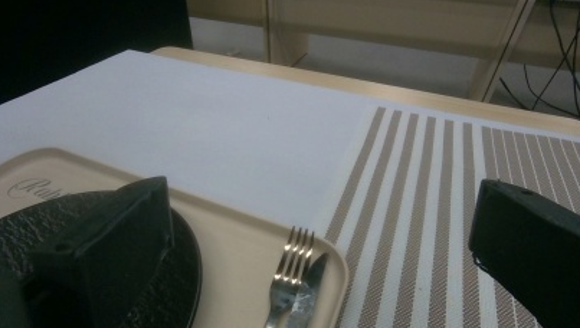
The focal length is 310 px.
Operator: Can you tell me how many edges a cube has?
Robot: A cube has twelve edges.
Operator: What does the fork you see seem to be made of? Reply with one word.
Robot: Metal
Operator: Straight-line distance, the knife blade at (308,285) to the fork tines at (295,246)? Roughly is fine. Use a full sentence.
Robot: The Euclidean distance from the knife blade at (308,285) to the fork tines at (295,246) measures 0.04 m.
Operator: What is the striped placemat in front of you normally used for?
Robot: It is normally used to protect the table and mark a place setting during a meal.
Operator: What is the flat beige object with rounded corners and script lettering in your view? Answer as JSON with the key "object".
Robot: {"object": "tray"}
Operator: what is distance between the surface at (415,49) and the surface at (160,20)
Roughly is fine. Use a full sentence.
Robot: Going straight from the surface at (415,49) to the surface at (160,20) covers 1.12 m.
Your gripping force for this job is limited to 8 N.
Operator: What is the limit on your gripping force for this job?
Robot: Your gripping force is limited to 8 N.
